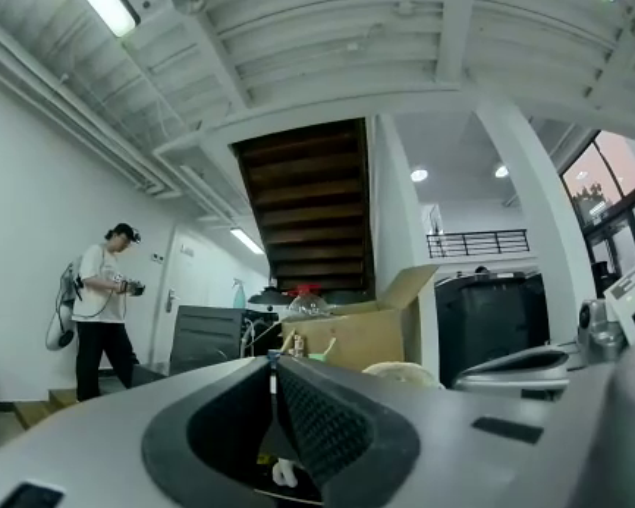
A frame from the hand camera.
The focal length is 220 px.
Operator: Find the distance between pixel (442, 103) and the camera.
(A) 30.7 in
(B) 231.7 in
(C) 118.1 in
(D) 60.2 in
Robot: (D)
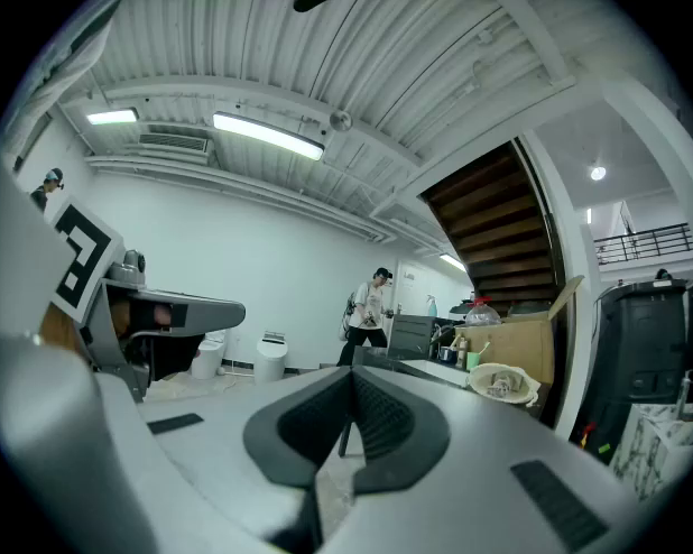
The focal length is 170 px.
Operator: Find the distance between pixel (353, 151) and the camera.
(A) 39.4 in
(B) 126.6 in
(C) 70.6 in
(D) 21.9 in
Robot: (C)
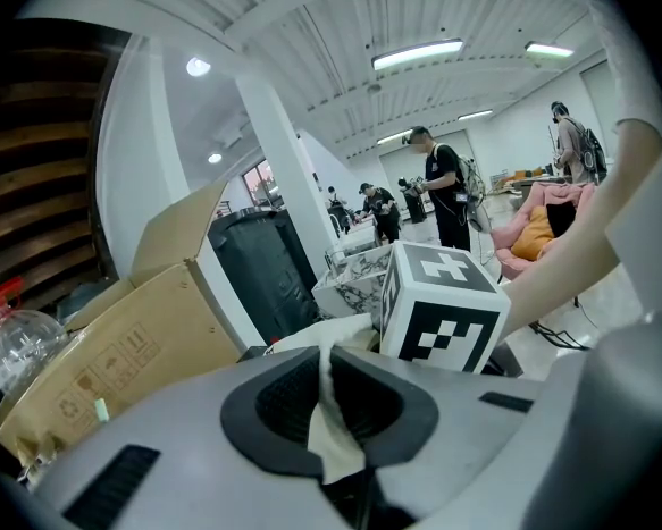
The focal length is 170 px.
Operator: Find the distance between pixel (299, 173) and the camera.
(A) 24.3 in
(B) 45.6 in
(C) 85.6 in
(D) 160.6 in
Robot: (B)
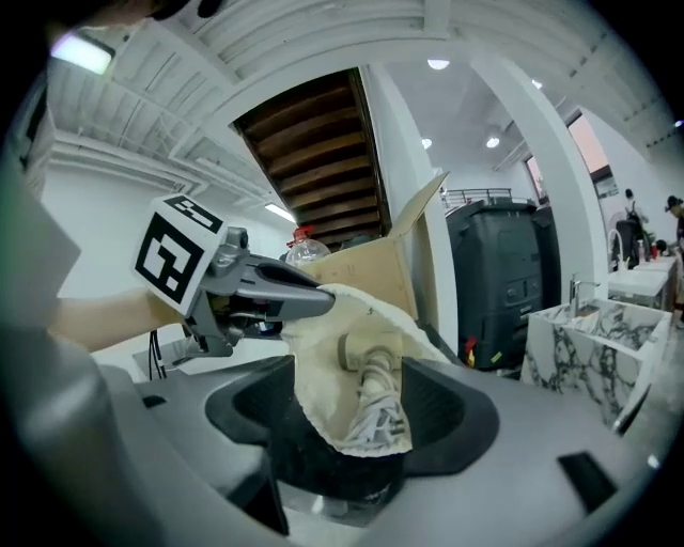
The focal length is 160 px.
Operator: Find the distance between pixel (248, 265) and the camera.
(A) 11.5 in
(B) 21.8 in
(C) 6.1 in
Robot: (C)
